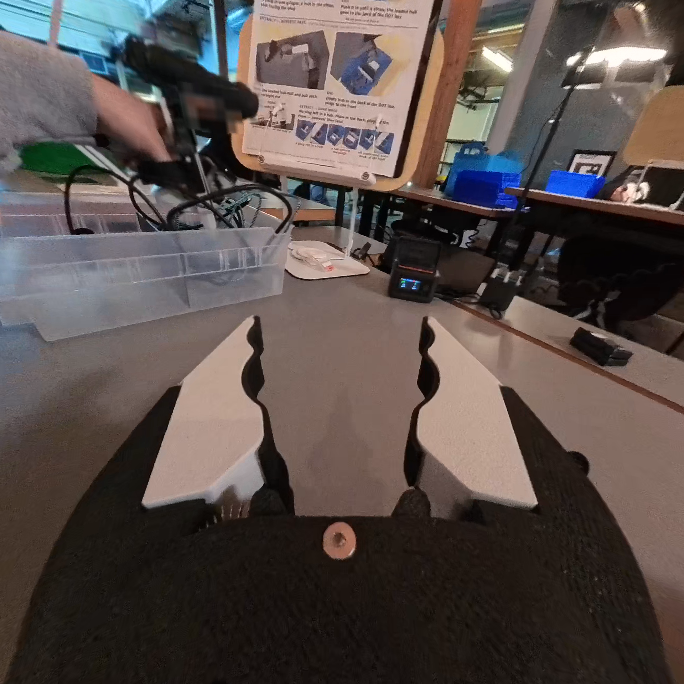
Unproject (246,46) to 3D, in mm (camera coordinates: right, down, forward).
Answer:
(-159, -494, 480)

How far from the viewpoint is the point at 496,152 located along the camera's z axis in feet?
10.890

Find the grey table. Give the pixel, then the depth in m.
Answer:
(333,370), 0.301 m

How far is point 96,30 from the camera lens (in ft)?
14.263

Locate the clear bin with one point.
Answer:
[148,266]

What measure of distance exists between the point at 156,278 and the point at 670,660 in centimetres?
46.1

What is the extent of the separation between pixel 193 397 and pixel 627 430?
0.385 metres

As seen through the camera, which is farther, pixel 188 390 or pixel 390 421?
pixel 390 421

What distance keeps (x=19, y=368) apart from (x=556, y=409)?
0.505m

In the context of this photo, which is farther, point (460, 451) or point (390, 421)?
point (390, 421)

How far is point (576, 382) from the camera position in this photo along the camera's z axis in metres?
0.342

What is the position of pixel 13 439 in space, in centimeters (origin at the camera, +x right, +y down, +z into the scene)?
(-22.2, 6.6, 19.3)

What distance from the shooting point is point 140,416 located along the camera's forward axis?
22.3 cm

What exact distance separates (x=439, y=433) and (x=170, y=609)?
6.2cm

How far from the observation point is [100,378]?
0.251 m

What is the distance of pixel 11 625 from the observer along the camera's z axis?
12.4 cm

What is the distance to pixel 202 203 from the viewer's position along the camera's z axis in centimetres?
34.2

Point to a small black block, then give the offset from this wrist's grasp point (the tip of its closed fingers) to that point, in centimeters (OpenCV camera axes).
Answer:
(599,350), offset (34.5, 2.4, 23.1)

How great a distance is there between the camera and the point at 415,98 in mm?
447

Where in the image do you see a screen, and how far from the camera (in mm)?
[410,284], 465 mm

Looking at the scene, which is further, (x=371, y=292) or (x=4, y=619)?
(x=371, y=292)

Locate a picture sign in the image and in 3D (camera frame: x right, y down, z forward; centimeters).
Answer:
[333, 85], at (-1.4, -41.8, 46.7)
